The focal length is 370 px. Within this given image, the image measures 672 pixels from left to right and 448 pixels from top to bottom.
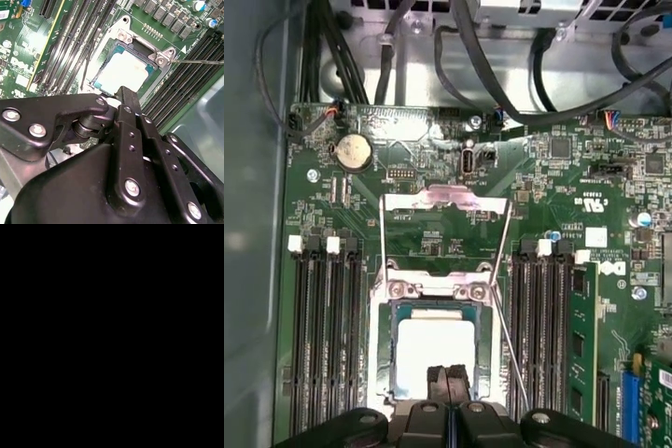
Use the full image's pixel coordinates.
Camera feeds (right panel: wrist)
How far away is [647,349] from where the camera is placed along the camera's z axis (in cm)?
22.5

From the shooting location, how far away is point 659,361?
0.657 ft

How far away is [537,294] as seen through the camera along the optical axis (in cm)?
21.8

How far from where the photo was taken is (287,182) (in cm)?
21.2

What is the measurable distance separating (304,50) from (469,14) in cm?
13.0

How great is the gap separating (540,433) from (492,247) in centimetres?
12.7

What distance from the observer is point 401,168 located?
0.22 meters

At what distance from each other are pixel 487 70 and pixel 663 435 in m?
0.20

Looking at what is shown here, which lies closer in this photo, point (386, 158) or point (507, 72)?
point (386, 158)

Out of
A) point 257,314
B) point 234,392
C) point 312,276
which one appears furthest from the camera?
point 312,276

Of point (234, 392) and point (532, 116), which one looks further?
point (532, 116)

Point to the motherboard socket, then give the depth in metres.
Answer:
(380, 374), 0.208 metres

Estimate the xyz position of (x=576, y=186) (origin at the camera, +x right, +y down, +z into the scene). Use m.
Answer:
(0.077, -0.023, 0.227)

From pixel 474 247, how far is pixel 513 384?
8.2 cm

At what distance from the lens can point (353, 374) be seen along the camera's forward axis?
20.7 centimetres

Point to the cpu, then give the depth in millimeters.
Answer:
[432,353], 205 millimeters

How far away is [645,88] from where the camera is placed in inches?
9.76

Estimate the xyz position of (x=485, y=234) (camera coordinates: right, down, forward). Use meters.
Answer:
(0.022, 0.006, 0.221)

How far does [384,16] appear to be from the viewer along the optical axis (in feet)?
0.77
